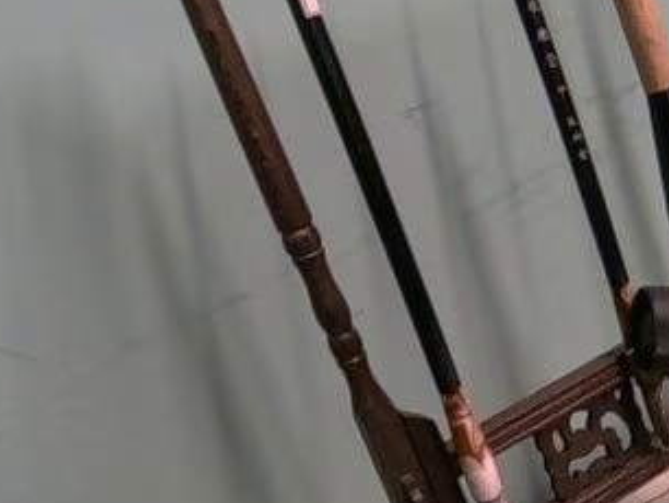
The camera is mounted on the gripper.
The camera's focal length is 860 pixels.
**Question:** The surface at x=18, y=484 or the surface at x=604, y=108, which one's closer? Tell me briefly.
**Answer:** The surface at x=18, y=484 is closer.

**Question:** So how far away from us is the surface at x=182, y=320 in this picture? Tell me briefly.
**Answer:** Its depth is about 15in.

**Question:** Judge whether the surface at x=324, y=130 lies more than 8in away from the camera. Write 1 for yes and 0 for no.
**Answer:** 1

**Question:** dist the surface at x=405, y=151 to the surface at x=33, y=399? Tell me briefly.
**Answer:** roughly 8in

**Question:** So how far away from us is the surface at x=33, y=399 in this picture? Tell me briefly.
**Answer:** 14in, roughly.

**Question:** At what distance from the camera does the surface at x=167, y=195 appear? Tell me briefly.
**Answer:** 15in from the camera.

